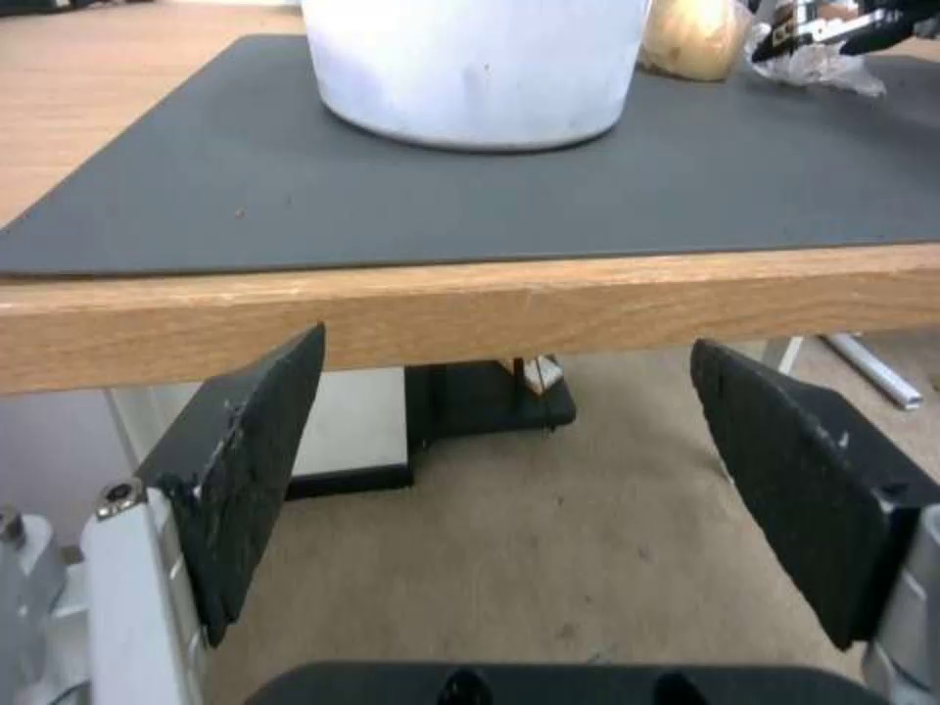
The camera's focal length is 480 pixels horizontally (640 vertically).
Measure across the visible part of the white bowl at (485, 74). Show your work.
Physical size ≈ 17.0 cm
Opposite edges: (316, 74), (632, 74)
Apparent size = 632 - 316 = 316 px
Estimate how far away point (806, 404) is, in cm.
9.2
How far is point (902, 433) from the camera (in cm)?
131.2
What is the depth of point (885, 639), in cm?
7.8
